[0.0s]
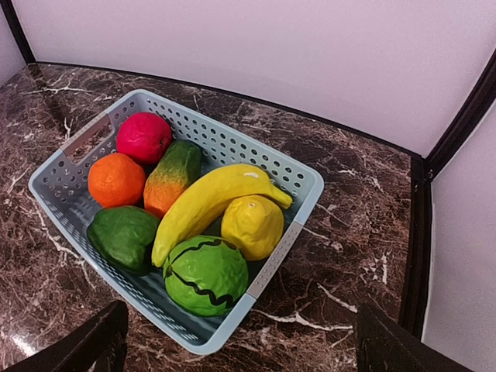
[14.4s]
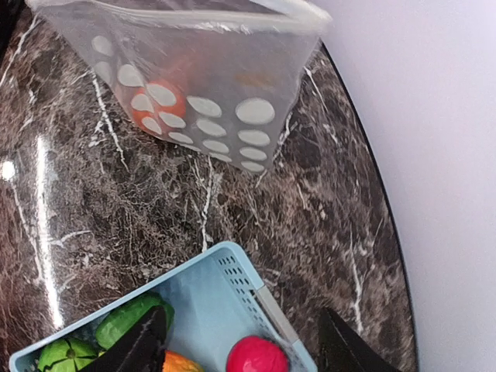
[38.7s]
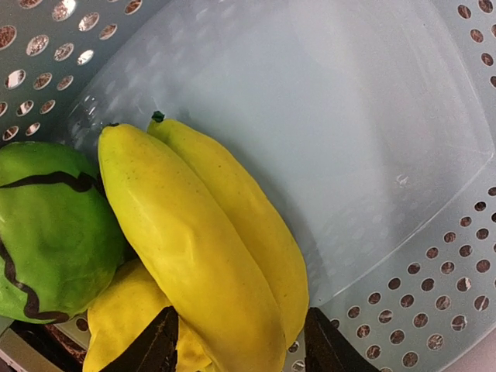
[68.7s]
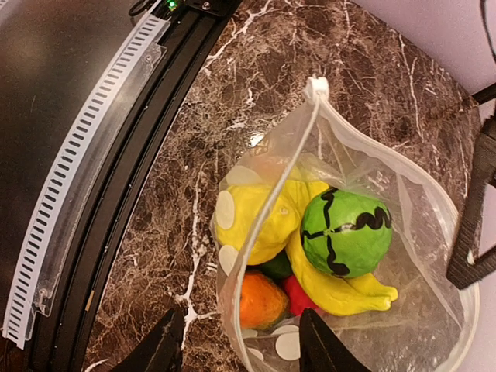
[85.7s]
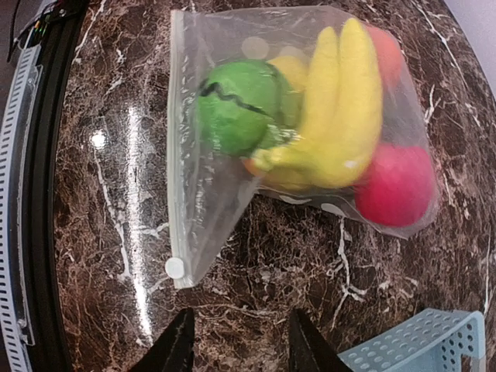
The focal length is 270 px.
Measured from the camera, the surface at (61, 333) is 23.8 cm away.
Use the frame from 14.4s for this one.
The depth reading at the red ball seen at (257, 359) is 26.1 cm.
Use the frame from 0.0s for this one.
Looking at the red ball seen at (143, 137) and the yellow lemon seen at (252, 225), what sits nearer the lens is the yellow lemon.
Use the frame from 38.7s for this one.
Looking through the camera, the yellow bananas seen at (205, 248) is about 7.7 cm away.
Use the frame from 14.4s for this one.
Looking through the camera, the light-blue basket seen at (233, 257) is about 27.8 cm away.
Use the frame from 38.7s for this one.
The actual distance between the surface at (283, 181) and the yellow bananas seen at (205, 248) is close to 6.7 cm.
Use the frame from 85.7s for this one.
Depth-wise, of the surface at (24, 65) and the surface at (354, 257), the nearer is the surface at (354, 257).
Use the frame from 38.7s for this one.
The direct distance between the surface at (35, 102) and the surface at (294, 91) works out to 11.7 cm.
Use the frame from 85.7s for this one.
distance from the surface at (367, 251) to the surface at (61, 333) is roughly 37.3 cm
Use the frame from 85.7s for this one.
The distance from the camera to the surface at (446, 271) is 25.6 cm.
